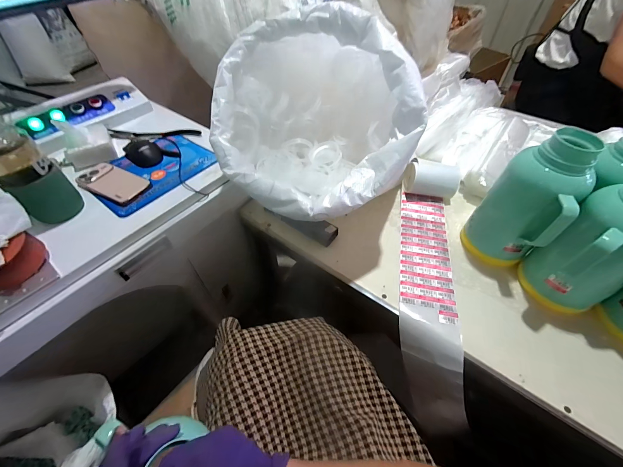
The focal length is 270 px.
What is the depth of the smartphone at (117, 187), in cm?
59.7
